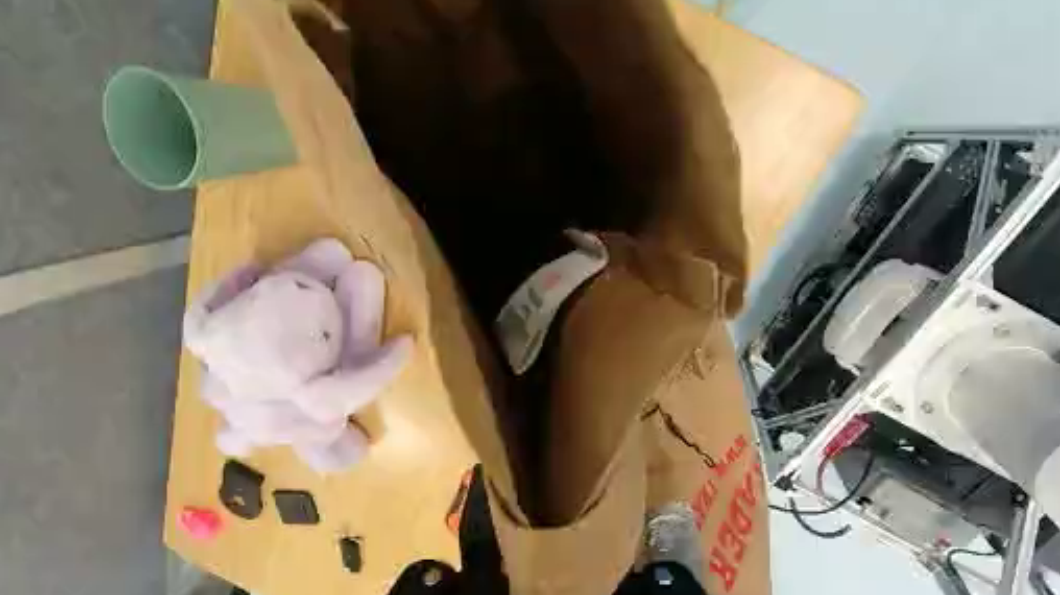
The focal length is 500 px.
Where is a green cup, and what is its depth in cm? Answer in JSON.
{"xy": [224, 130], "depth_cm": 40.2}
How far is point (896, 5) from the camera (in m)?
0.92
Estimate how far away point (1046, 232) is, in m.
0.59
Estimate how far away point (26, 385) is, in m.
0.52
